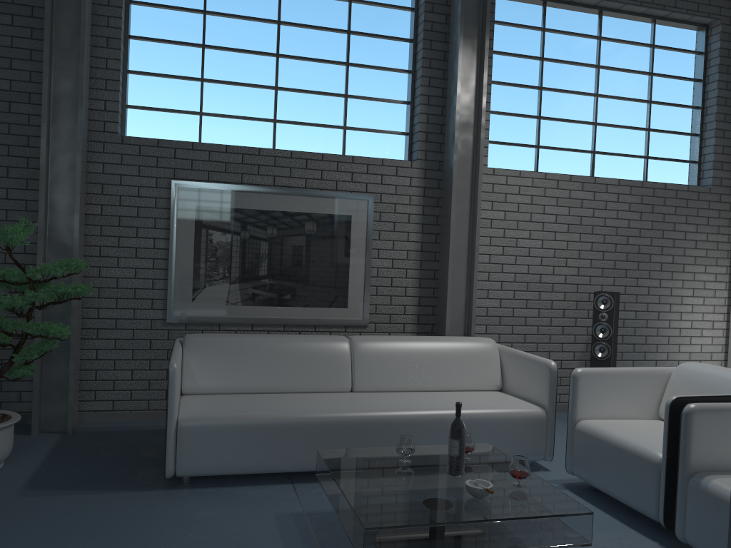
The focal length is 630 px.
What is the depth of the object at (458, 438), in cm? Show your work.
Edge pixels: (458, 401), (456, 476)
True span ≈ 32.7 cm
Span in the image = sqrt((458 - 456)^2 + (476 - 401)^2) = 75 px
Depth = focal length * true span / span in the image = 630 * 32.7 / 75 = 274.7 cm
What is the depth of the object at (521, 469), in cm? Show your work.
Edge pixels: (519, 455), (519, 486)
True span ≈ 13.4 cm
Span in the image = 486 - 455 = 31 px
Depth = focal length * true span / span in the image = 630 * 13.4 / 31 = 272.3 cm
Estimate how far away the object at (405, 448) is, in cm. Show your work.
Edge pixels: (411, 435), (401, 464)
True span ≈ 14.1 cm
Span in the image = sqrt((411 - 401)^2 + (464 - 435)^2) = 31 px
Depth = focal length * true span / span in the image = 630 * 14.1 / 31 = 286.5 cm
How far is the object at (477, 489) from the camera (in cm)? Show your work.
Edge pixels: (465, 486), (492, 486)
True span ≈ 10.8 cm
Span in the image = 492 - 465 = 27 px
Depth = focal length * true span / span in the image = 630 * 10.8 / 27 = 252.0 cm
